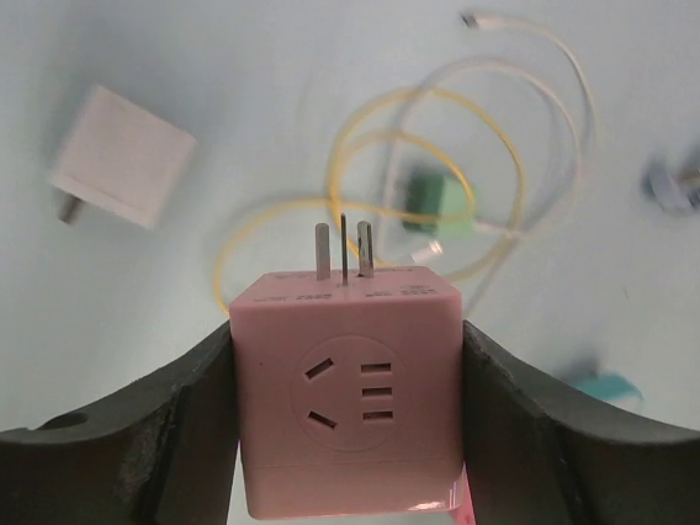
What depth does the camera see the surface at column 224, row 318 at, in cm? Estimated at 31.3 centimetres.
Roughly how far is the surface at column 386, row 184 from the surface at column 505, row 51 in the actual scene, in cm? My estimate is 13.8 centimetres.
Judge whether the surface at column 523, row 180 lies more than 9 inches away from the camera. Yes.
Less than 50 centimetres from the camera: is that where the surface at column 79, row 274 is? Yes.
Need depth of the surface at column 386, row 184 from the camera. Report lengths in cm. Close to 33.8 centimetres.
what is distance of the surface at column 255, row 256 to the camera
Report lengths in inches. About 12.4 inches.
